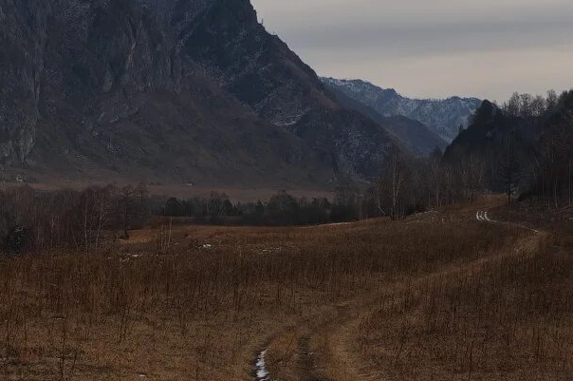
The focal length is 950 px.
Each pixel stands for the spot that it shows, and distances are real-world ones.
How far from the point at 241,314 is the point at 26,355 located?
548 inches

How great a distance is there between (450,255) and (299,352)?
3608cm

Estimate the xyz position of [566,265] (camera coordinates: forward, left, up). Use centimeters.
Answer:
(5422, -1604, -429)

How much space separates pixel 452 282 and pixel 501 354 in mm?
19124

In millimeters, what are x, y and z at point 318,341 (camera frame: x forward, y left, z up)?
(33287, -1112, -5239)

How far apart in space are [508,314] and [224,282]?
13446mm

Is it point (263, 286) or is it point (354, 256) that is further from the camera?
point (354, 256)

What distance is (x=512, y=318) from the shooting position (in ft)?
117

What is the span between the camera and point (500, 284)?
46.0 metres

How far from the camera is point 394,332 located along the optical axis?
33.7 meters

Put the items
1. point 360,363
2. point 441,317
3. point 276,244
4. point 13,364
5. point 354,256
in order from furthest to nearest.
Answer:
point 276,244 > point 354,256 > point 441,317 > point 360,363 > point 13,364

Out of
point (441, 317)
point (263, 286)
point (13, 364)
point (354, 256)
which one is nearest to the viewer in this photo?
point (13, 364)

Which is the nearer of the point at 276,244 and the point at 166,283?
the point at 166,283

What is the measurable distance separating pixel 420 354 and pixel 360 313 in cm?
1030

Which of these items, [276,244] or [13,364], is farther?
[276,244]

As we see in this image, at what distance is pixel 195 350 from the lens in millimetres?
30802

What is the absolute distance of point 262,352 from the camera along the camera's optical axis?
31816 millimetres

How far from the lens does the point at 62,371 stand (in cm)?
2360

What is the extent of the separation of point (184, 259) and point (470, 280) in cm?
1541

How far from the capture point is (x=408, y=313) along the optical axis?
37848 mm

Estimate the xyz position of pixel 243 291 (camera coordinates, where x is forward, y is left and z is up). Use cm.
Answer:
(4258, 191, -447)

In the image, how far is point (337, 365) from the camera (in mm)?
28597

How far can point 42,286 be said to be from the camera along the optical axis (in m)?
37.9
